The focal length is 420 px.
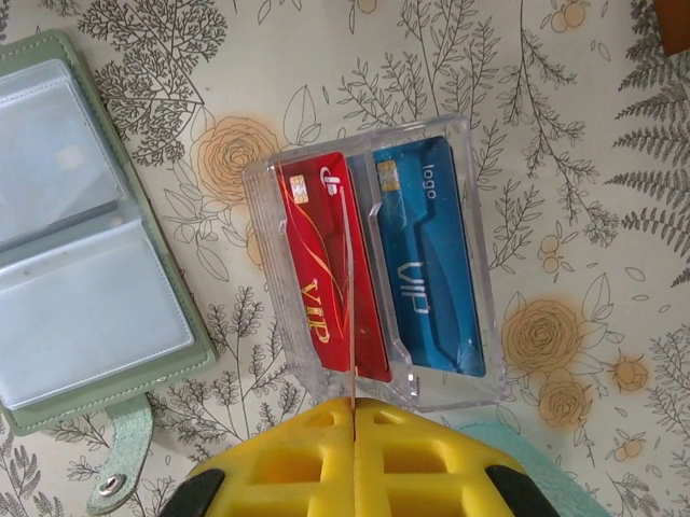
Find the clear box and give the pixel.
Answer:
(440, 389)

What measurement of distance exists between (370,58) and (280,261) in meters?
0.100

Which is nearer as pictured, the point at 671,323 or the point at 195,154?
the point at 195,154

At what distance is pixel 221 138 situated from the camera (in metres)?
0.188

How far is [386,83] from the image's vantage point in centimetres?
18.8

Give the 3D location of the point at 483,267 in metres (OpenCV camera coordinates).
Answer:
(0.046, 0.003, 0.142)

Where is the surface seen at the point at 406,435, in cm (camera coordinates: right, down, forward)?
(1.0, 3.1, 7.2)

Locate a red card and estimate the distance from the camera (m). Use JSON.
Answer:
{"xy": [370, 336], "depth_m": 0.163}

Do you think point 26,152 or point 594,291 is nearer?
point 26,152

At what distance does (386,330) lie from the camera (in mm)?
157

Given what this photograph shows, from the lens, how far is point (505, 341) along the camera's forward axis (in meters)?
0.215

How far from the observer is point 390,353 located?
16.0 cm

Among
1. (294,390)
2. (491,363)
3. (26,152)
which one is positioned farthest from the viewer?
(294,390)

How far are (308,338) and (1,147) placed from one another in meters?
0.154

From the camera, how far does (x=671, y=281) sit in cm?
21.6

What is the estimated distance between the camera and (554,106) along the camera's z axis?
19.5 cm

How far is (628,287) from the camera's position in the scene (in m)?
0.215

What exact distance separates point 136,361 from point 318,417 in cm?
14.9

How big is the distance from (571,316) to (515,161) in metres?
0.086
